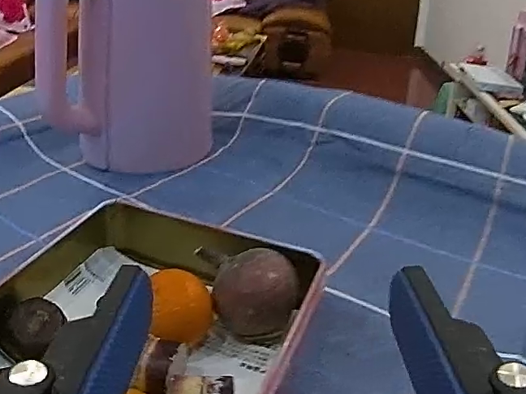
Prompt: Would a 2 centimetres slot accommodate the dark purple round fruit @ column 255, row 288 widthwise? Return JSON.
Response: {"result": false}

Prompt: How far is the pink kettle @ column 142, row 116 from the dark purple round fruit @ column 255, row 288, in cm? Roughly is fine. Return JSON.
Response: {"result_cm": 24}

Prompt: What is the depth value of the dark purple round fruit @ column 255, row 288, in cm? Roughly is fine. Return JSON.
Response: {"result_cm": 25}

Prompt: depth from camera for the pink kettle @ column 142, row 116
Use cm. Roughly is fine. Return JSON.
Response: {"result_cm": 44}

